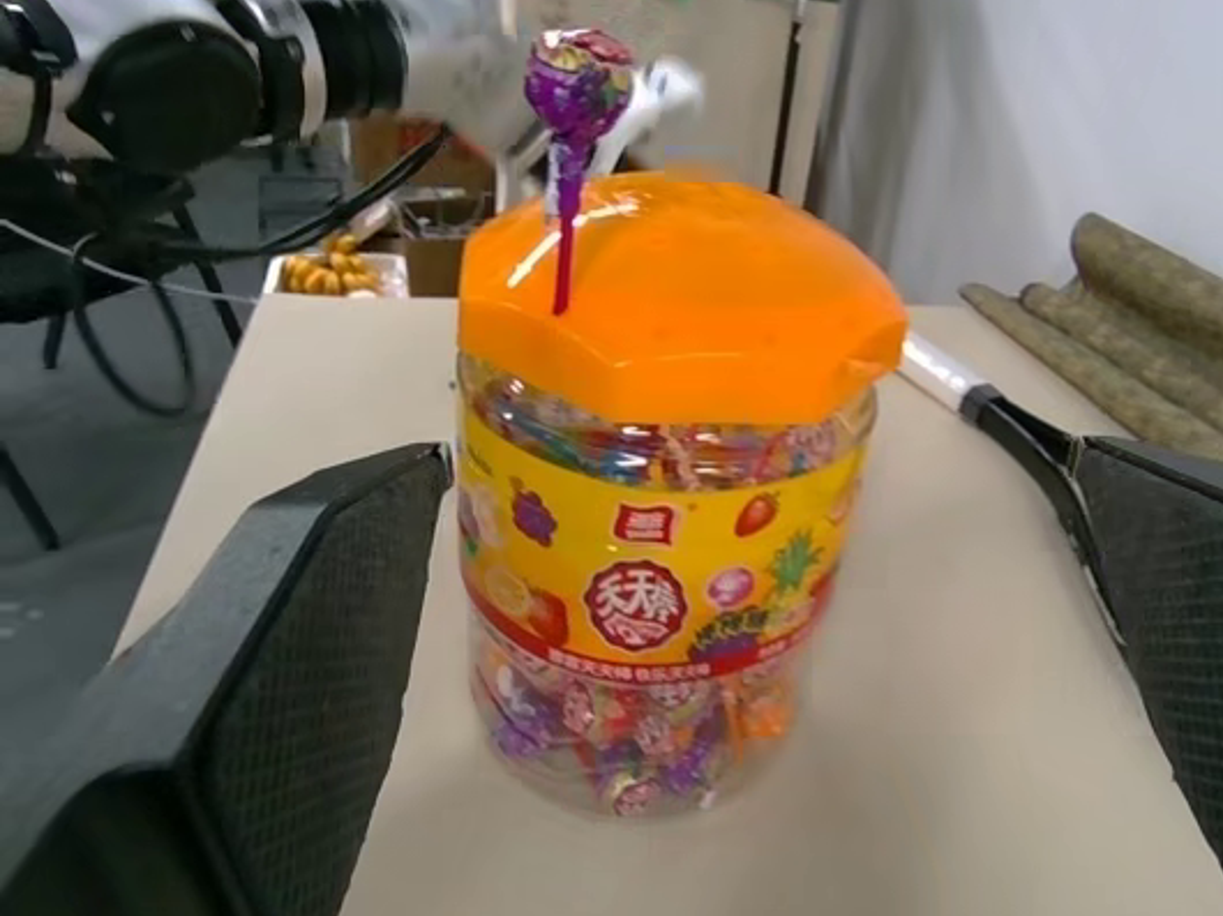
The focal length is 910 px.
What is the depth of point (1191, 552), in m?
0.078
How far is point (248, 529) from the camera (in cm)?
7.3
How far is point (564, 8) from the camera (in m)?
1.096
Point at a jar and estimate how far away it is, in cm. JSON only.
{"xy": [658, 494], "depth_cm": 25.4}
